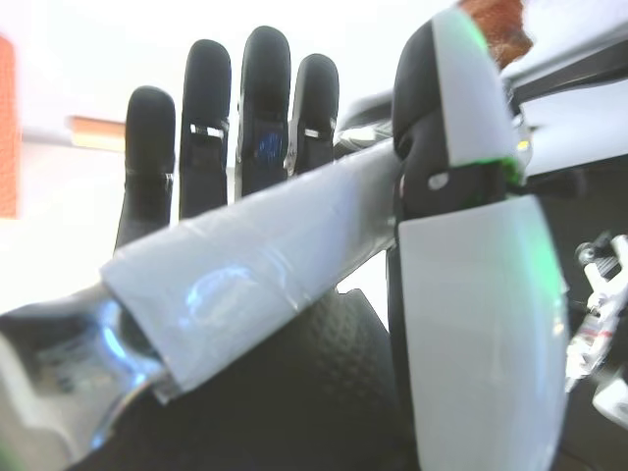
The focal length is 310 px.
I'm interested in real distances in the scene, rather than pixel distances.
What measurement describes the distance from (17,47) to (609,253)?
544mm

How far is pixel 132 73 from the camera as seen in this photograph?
0.642 ft

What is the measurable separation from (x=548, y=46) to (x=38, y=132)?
0.398 metres

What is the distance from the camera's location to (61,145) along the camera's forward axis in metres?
0.276

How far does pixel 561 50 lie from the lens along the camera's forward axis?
0.685 feet

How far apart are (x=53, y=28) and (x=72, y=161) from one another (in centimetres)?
16.5

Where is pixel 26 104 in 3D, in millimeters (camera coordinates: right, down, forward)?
(-210, -101, 213)

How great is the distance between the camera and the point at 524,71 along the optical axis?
0.752 feet

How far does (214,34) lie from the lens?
17.3cm

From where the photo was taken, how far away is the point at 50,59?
0.175 meters

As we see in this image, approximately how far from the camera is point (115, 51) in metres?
0.176

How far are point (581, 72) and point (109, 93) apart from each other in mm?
331

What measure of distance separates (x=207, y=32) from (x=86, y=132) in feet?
0.486

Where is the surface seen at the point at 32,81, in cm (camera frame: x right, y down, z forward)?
(-18.4, -10.5, 19.1)

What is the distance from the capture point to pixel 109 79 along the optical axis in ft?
0.652

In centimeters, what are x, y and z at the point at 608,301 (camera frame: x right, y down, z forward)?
(30.2, 5.9, 30.8)

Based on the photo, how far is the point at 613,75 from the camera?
0.649ft
